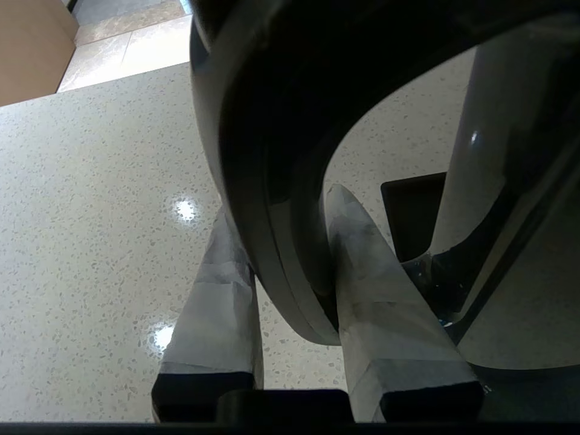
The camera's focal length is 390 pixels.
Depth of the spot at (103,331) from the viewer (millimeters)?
301 mm
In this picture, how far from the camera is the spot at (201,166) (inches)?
14.6 in
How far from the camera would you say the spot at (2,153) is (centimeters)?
47.2 cm
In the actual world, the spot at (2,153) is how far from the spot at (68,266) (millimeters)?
244 mm
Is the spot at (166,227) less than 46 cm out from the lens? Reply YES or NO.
YES
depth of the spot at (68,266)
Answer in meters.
0.345 m
